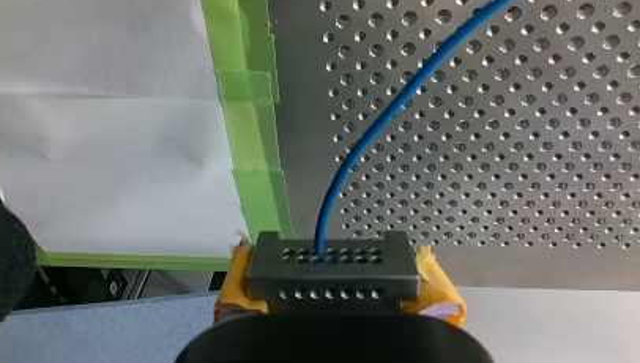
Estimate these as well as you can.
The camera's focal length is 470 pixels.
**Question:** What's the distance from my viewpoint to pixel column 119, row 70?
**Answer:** 348 mm

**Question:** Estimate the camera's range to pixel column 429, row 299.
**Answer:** 113 mm

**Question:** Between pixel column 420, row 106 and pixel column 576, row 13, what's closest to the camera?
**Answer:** pixel column 576, row 13

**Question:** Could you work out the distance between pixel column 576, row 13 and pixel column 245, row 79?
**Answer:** 210 mm

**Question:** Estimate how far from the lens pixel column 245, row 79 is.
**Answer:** 334 mm

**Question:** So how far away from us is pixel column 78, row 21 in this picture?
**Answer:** 328 mm

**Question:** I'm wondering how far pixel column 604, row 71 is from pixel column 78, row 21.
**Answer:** 348 mm

